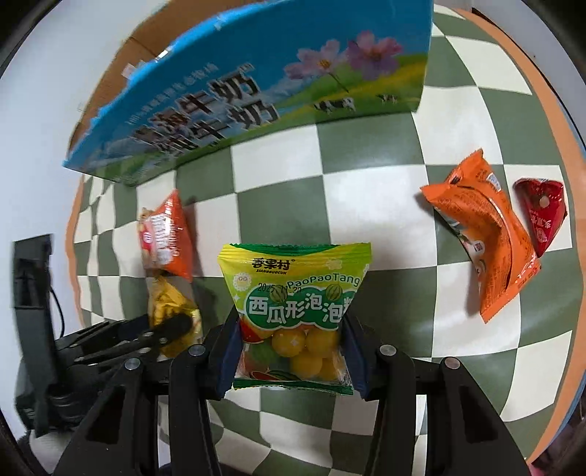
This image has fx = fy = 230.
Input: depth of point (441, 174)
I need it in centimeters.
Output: Approximately 14.4 centimeters
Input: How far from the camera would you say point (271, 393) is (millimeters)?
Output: Approximately 216 millimeters
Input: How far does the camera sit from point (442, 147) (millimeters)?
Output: Approximately 142 millimeters
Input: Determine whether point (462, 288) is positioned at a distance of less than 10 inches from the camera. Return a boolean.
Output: True
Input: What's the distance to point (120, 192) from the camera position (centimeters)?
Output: Approximately 28.7 centimeters
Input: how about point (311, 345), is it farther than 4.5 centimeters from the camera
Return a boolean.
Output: True
